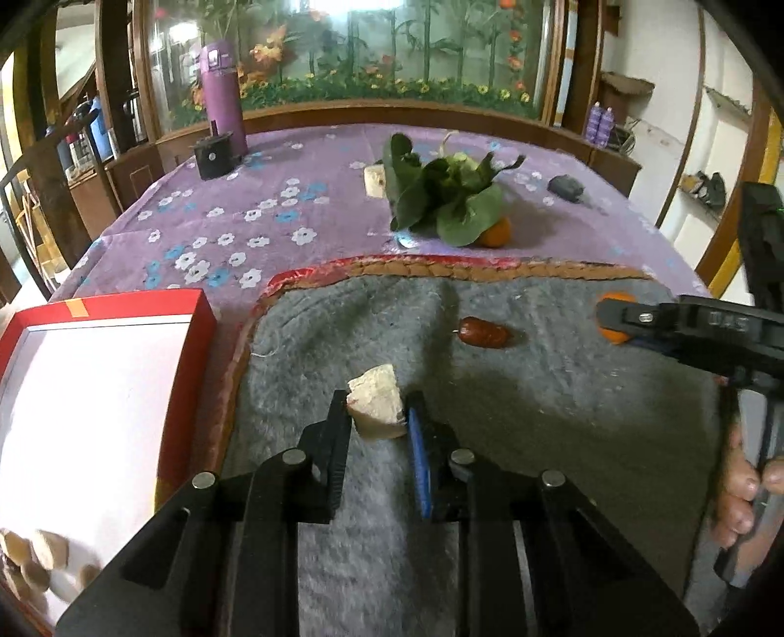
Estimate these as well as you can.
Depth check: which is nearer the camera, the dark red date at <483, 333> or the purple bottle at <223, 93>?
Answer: dark red date
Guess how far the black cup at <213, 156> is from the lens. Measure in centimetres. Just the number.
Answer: 34.6
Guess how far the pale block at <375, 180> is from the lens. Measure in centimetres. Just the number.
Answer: 29.3
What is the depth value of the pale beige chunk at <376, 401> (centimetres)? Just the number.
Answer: 10.4
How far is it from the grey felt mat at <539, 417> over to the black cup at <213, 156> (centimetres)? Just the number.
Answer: 48.2
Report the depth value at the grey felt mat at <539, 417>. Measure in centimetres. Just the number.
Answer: 13.7
